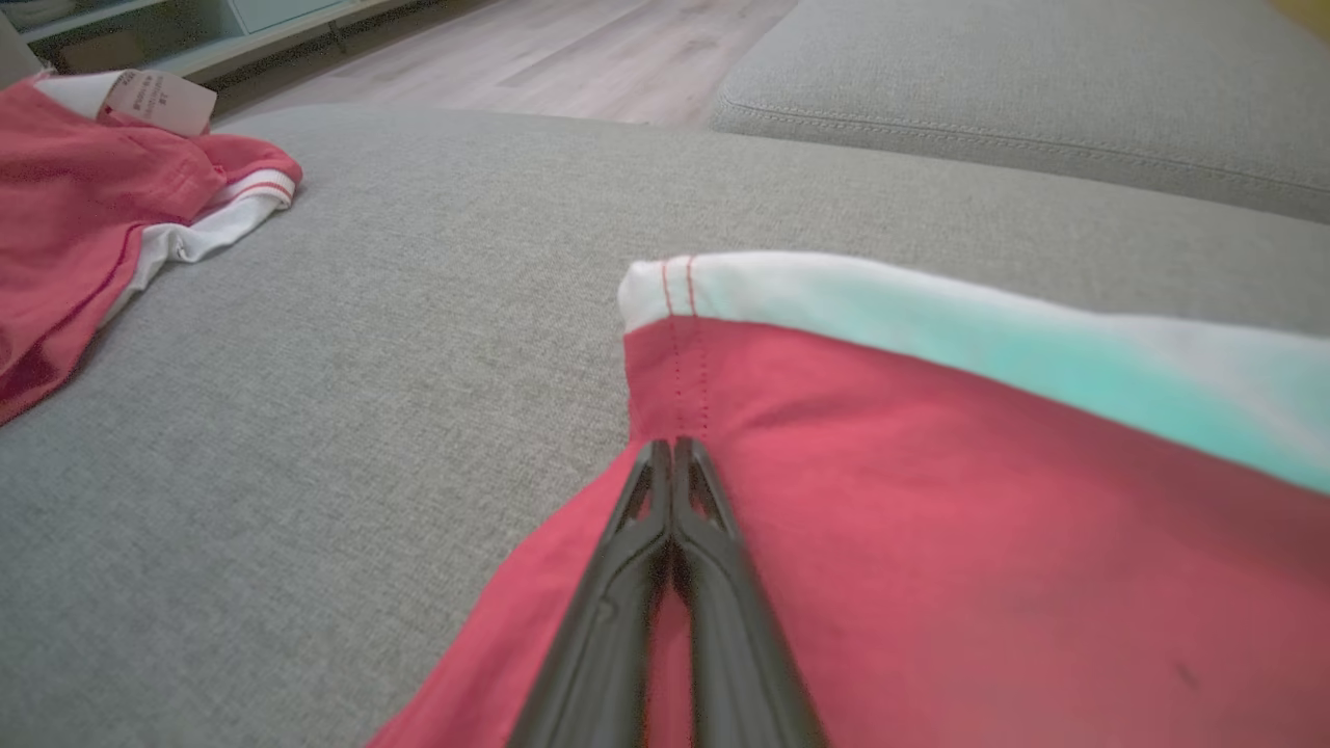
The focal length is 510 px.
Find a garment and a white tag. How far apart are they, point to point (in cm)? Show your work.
Garment: pixel (127, 193), depth ≈ 21.0 cm
White tag: pixel (154, 95), depth ≈ 21.5 cm
Difference in the image plane ≈ 4.8 cm
Depth difference = 21.5 - 21.0 = 0.5 cm
Distance = √(difference in the image plane² + depth difference²) = √(4.8² + 0.5²) = 4.8 cm
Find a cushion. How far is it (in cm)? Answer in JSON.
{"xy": [1156, 95], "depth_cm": 33.9}
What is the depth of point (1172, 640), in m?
0.09
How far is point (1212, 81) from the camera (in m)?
0.34
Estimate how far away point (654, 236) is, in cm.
19.1
